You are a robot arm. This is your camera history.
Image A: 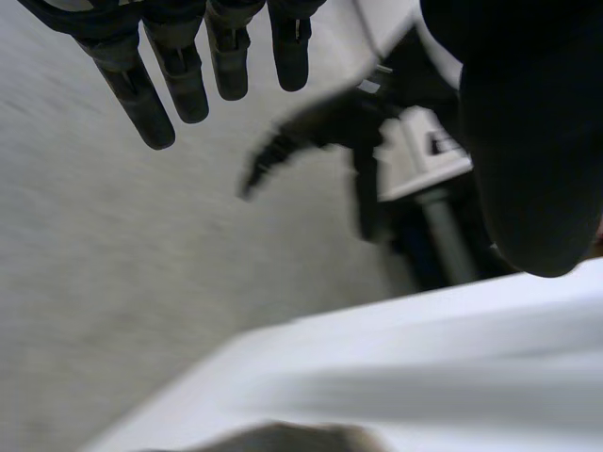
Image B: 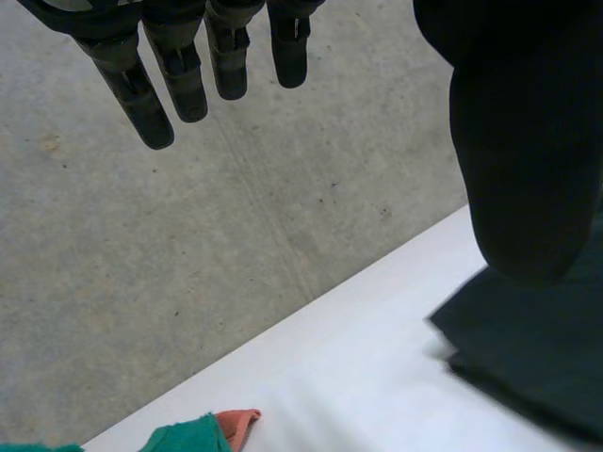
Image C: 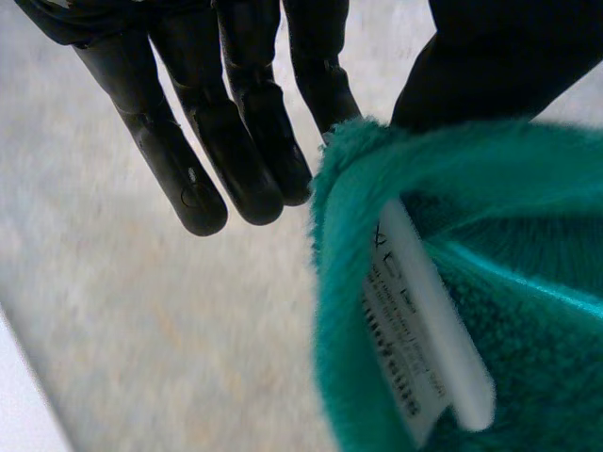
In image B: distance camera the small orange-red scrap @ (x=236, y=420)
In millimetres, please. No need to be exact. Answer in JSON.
{"result_mm": 351}

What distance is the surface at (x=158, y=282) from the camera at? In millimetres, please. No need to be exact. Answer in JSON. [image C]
{"result_mm": 699}

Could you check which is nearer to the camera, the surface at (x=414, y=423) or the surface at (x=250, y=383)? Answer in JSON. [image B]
{"result": "surface at (x=414, y=423)"}

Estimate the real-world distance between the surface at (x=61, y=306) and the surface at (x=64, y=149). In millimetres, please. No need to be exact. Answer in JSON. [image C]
{"result_mm": 334}

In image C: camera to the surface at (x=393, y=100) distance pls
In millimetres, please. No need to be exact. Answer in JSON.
{"result_mm": 901}

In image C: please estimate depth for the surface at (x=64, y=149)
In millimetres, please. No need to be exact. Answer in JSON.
{"result_mm": 774}

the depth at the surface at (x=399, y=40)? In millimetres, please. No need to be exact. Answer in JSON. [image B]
{"result_mm": 751}

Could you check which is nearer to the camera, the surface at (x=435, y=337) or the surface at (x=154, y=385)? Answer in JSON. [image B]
{"result": "surface at (x=435, y=337)"}

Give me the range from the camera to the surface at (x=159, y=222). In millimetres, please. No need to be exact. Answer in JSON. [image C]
{"result_mm": 739}

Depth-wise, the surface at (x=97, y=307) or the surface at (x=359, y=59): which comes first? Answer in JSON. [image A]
{"result": "surface at (x=97, y=307)"}

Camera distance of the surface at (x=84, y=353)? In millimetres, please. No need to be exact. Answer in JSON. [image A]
{"result_mm": 631}

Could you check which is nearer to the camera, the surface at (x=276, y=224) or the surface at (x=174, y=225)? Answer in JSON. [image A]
{"result": "surface at (x=174, y=225)"}

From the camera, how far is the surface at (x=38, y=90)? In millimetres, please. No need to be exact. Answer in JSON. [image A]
{"result_mm": 700}

